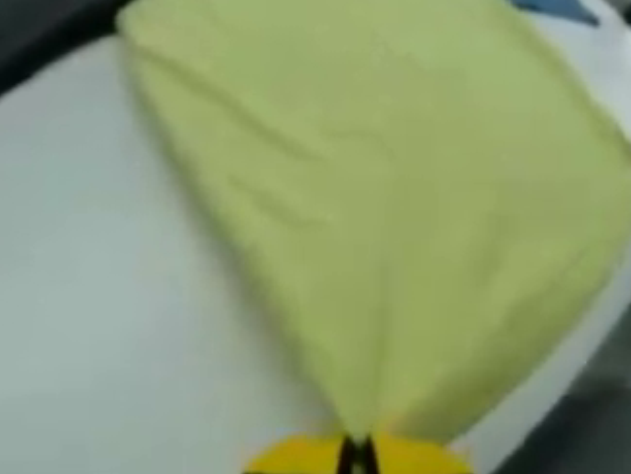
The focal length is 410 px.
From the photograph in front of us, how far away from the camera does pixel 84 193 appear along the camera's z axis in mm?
145

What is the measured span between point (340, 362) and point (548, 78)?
0.980 ft

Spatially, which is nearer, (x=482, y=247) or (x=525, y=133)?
(x=482, y=247)

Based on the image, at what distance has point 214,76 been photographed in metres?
0.181

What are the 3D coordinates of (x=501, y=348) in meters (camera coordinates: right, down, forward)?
(0.079, 0.047, 0.160)

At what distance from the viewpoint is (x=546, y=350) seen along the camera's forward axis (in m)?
0.170

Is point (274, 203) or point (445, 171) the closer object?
point (274, 203)

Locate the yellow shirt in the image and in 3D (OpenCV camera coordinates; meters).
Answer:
[377,136], at (0.029, -0.048, 0.193)

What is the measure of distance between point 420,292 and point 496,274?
0.145 feet

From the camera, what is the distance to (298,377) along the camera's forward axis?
0.136 metres

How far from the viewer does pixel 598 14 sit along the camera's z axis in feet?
1.662

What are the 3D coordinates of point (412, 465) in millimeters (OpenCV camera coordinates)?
(23, 55, 87)

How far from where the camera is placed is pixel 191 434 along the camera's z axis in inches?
4.67

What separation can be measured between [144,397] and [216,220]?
0.229 feet

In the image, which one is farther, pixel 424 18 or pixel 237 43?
pixel 424 18

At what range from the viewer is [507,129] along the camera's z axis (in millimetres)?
234

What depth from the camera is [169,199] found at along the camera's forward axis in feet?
0.504

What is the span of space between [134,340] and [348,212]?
0.096 m
